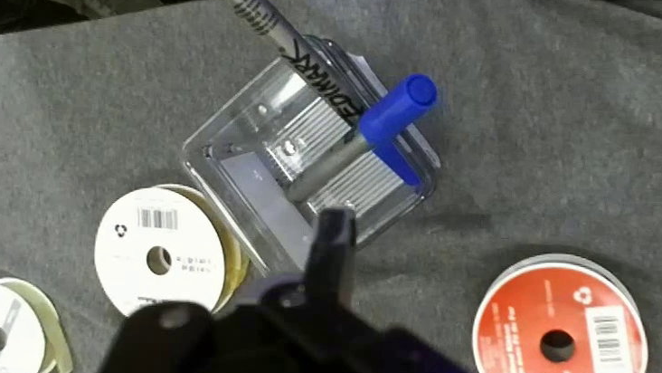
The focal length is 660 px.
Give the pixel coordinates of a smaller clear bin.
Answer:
(243, 121)

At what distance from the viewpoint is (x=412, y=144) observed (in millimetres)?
362

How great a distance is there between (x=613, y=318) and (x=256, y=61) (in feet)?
0.907

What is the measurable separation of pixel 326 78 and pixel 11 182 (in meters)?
0.317

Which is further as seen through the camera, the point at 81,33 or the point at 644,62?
the point at 81,33

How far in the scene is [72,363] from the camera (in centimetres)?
53.5

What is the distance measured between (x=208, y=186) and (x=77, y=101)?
18.8 cm

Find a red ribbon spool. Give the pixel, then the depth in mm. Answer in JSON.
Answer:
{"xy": [560, 317], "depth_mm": 378}

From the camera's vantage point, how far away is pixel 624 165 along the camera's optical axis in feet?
1.213

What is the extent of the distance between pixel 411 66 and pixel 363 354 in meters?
0.329

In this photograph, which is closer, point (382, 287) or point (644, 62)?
point (644, 62)

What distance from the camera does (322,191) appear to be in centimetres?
39.4

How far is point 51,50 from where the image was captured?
0.507 m

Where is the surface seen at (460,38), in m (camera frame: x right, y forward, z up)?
(0.078, 0.392, 0.089)

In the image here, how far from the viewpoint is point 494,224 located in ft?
1.315

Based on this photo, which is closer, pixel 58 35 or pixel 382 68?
pixel 382 68

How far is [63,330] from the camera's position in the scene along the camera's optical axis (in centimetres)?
53.4

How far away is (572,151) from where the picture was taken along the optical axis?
0.379 m

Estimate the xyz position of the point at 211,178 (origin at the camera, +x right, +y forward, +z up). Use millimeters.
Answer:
(-65, 375, 4)

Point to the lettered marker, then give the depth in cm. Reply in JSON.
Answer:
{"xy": [288, 39], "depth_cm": 31.2}
